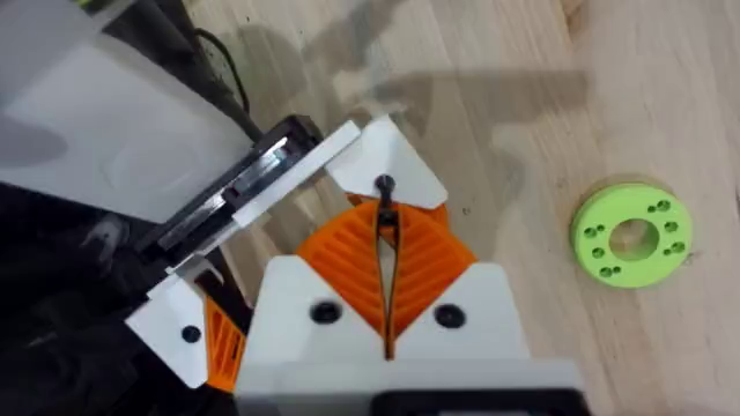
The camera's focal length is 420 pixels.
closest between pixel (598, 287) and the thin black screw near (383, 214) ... thin black screw near (383, 214)
